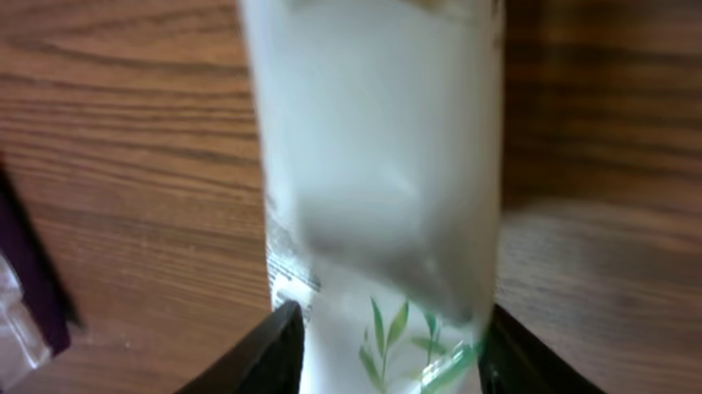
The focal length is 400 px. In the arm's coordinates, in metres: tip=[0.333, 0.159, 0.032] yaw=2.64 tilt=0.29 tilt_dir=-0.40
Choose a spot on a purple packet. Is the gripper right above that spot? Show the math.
Purple packet: at (33, 330)
Where the gripper would land: (420, 241)
Error right in the picture ≈ -0.192 m
Error up in the picture ≈ -0.084 m
Picture right, in the arm's axes = (cos(yaw), sin(yaw)) = (cos(2.64), sin(2.64)) = (-0.877, 0.481)
Picture up, in the arm's axes = (-sin(yaw), cos(yaw)) = (-0.481, -0.877)
Move = error right × picture right + error up × picture up = -0.192 × (-0.877, 0.481) + (-0.084) × (-0.481, -0.877) = (0.209, -0.019) m
Target = tip + move = (0.333, 0.159) + (0.209, -0.019) = (0.542, 0.140) m
Length of the move = √(0.209² + (-0.019)²) = 0.210 m
Lined up (within 0.02 m)? 0.210 ≥ 0.02, so no
